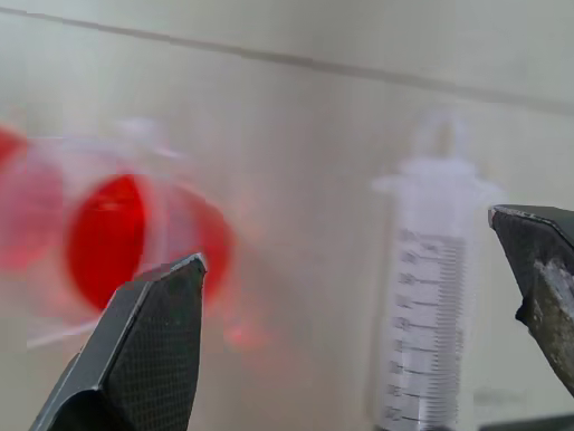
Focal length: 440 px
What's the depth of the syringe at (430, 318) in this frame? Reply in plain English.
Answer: 204 mm or so.
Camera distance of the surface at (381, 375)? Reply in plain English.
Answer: Roughly 206 mm from the viewpoint.
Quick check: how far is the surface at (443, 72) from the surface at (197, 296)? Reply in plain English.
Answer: Just about 193 mm.
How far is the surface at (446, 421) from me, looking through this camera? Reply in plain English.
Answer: Its depth is about 197 mm.
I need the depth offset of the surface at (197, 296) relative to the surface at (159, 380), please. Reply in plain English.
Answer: About 26 mm further away.
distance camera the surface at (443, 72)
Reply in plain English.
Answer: The camera is 230 mm from the surface at (443, 72).
